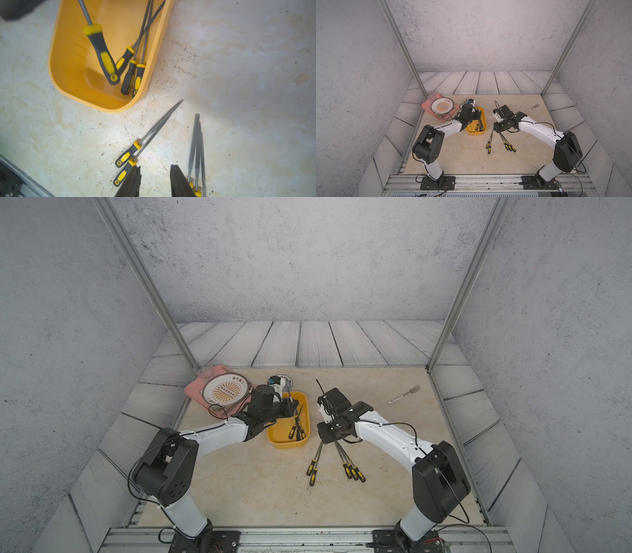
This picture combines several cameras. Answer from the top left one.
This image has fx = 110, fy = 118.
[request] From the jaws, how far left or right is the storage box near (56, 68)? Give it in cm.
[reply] 17.1 cm to the left
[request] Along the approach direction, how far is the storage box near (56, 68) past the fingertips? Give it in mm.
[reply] About 129 mm
